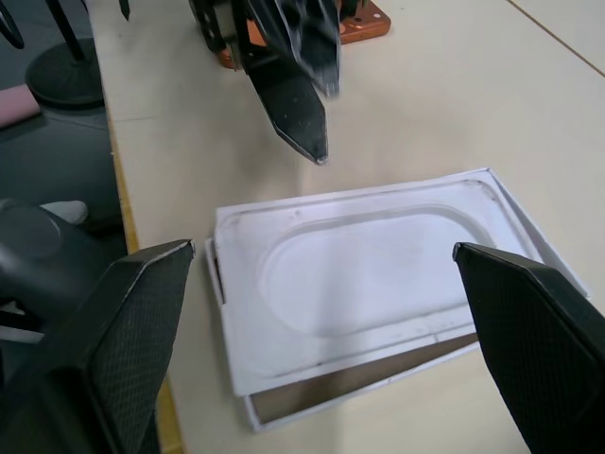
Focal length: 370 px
need distance the white box seen at (378, 375) to point (365, 241)
Tell me briefly.
Answer: That's roughly 69mm.
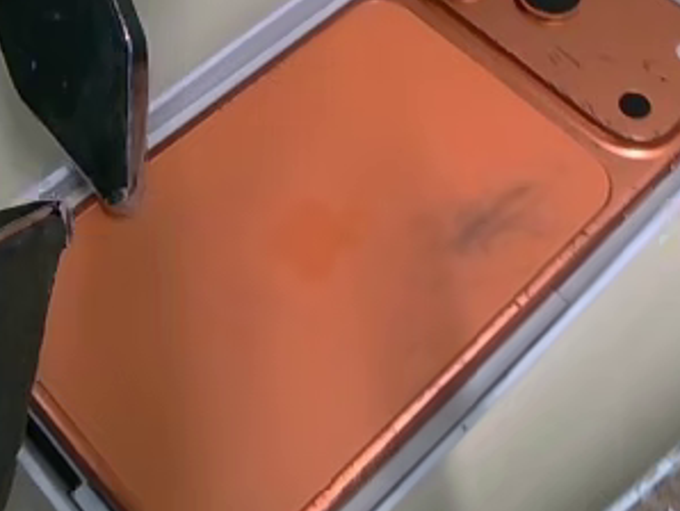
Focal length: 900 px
need distance the smooth copper-orange phone seen at (334, 274) to point (439, 14)
Tell me briefly.
Answer: That's roughly 71mm.
